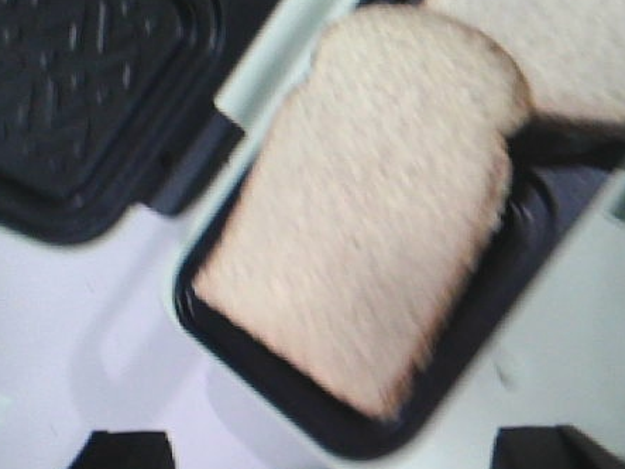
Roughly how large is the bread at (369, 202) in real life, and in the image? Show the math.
Actual size ≈ 13.8 cm
Endpoints: (288, 361), (461, 25)
Apparent size = √((461 − 288)² + (361 − 25)²) = 378 px
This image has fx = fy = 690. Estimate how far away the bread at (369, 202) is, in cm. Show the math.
Distance from the camera = focal length × actual size ÷ apparent size = 690 × 13.8 ÷ 378 = 25.2 cm
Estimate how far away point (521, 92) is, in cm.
24.0
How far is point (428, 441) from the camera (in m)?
0.23
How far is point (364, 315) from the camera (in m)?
0.25
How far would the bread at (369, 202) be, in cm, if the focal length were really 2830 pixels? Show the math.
Distance from the camera = focal length × actual size ÷ apparent size = 2830 × 13.8 ÷ 378 = 103.3 cm
